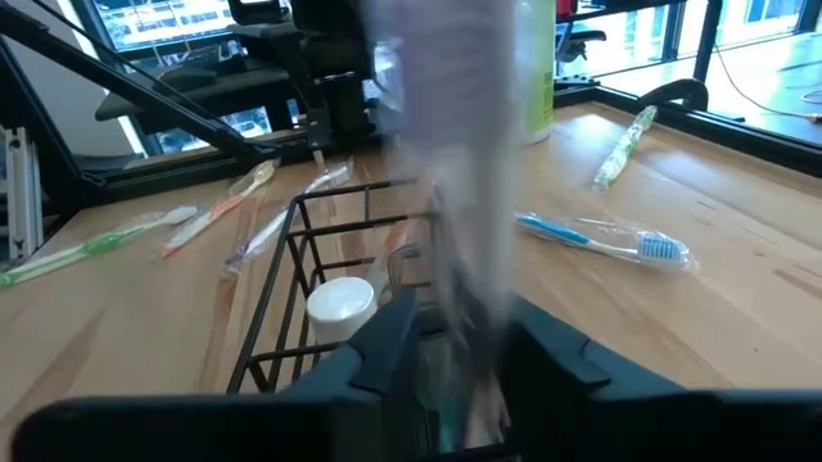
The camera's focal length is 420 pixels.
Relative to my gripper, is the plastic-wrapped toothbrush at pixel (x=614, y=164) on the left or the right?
right

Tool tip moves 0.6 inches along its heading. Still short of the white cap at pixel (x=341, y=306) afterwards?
yep

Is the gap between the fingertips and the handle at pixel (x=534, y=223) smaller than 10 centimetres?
nope

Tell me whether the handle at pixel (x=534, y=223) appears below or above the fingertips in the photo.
above

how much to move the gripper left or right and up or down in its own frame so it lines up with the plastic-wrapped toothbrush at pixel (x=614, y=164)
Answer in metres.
right 0.181 metres and down 0.028 metres

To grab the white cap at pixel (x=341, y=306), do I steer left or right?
left

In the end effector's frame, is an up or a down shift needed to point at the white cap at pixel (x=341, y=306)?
down

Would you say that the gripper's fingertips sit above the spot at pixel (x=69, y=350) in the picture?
yep

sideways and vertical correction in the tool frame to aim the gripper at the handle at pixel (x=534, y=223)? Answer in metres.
right 0.082 metres and down 0.058 metres

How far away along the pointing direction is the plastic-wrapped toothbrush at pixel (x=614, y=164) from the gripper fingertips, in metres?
about 0.310 metres

